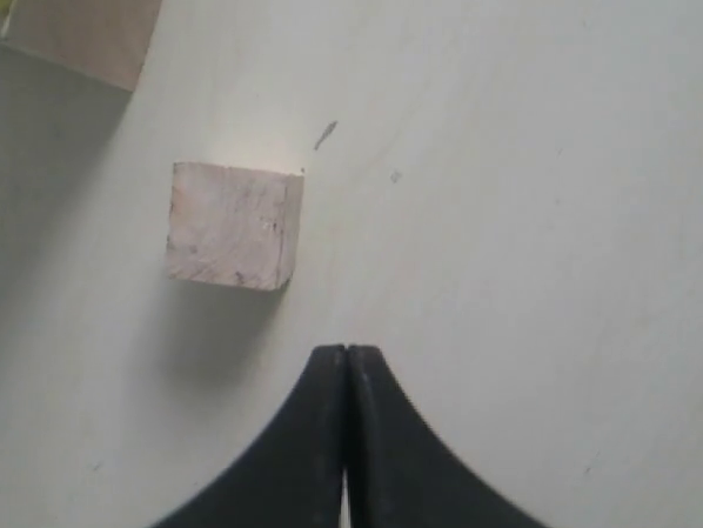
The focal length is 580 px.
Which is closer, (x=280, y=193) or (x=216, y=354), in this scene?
(x=280, y=193)

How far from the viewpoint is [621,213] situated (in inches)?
8.82

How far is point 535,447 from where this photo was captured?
237mm

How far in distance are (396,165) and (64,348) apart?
155 mm

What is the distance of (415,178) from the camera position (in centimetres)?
22.6

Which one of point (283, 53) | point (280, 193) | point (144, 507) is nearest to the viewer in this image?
point (280, 193)

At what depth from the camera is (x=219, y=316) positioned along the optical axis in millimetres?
236

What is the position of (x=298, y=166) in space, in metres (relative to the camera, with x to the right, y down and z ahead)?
(-0.021, -0.039, 0.227)

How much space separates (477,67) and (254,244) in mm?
109

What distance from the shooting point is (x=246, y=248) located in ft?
0.628

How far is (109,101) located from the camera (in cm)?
22.8

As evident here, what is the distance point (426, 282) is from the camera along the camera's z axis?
231 millimetres

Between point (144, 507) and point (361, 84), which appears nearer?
point (361, 84)

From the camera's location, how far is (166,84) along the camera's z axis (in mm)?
226

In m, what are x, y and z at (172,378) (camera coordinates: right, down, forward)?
(-0.074, 0.047, 0.241)

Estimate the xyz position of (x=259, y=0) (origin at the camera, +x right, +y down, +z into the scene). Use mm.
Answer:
(-36, -102, 220)

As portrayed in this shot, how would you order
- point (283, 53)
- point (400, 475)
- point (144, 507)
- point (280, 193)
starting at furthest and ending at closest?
point (144, 507)
point (283, 53)
point (280, 193)
point (400, 475)

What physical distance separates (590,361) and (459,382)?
0.052 meters

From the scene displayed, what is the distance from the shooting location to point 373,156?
0.225 metres

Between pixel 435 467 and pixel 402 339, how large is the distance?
159mm

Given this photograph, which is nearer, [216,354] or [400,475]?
[400,475]

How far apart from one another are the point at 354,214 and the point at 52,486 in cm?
17.0

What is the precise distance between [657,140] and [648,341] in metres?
0.077
